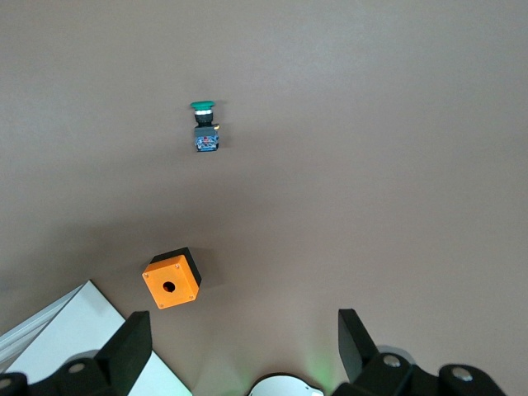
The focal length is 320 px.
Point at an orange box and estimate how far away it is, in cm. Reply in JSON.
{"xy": [171, 276], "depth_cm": 55.4}
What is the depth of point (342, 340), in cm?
13.8
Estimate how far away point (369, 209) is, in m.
0.58
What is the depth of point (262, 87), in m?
0.52
